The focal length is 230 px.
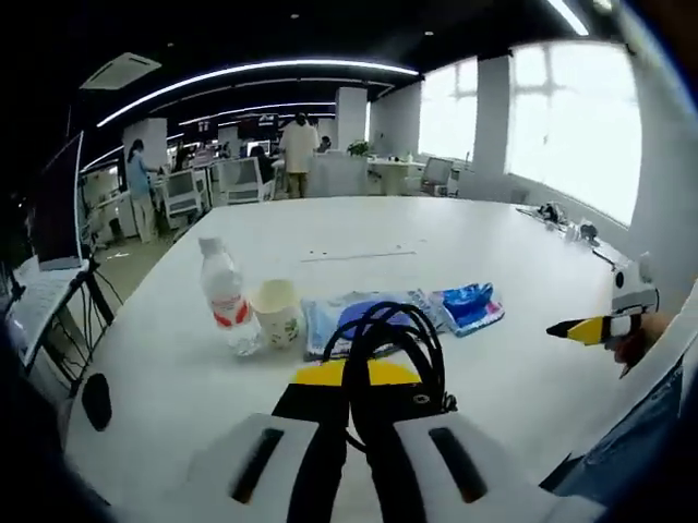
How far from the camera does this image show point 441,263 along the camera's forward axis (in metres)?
0.541

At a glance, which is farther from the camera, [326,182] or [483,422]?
[326,182]

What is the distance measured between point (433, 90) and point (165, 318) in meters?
4.846

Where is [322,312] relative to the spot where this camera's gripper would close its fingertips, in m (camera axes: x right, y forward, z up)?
(-0.051, 0.231, -0.034)

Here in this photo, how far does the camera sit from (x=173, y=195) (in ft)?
6.917

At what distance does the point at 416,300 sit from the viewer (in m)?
0.388

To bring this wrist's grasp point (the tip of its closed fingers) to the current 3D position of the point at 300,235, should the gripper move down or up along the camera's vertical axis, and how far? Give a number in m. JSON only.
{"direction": "up", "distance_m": 0.117}

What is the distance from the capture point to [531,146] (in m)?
1.805

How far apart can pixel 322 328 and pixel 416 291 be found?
18.1 centimetres

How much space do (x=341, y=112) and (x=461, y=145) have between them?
3.408 meters

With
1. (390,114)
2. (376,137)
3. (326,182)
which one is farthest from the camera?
(376,137)

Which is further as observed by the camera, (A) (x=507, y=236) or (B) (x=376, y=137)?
(B) (x=376, y=137)

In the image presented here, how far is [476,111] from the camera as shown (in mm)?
2459

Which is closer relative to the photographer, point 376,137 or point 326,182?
point 326,182

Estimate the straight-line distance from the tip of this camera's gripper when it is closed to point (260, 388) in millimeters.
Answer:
201

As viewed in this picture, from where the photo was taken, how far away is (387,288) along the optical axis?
0.445 m

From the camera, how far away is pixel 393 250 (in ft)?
1.955

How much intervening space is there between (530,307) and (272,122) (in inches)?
142.50

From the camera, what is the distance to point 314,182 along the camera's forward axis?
5.366 feet

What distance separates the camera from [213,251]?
0.215 m

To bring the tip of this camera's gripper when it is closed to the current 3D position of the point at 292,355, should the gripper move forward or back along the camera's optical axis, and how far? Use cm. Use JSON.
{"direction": "forward", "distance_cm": 16.9}

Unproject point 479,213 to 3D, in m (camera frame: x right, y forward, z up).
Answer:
(0.597, 0.990, 0.222)

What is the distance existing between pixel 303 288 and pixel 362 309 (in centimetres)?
13.6

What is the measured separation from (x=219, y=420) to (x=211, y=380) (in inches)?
2.50

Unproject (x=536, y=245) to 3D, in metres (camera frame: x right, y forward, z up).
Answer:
(0.688, 0.684, 0.050)

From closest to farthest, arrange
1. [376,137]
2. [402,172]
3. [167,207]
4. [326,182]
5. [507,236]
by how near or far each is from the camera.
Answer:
[507,236] → [326,182] → [167,207] → [402,172] → [376,137]

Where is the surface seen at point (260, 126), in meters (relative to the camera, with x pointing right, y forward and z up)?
(-1.421, 2.778, 1.946)
